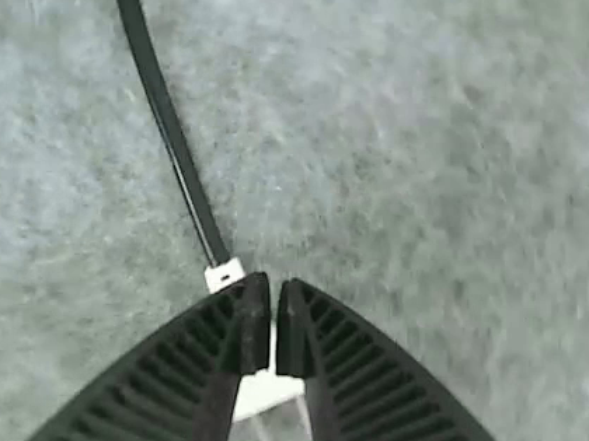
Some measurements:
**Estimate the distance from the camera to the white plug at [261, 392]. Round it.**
7 in

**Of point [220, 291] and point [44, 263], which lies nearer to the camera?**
point [220, 291]

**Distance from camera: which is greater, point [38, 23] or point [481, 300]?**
point [481, 300]

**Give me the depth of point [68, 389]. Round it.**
7 in

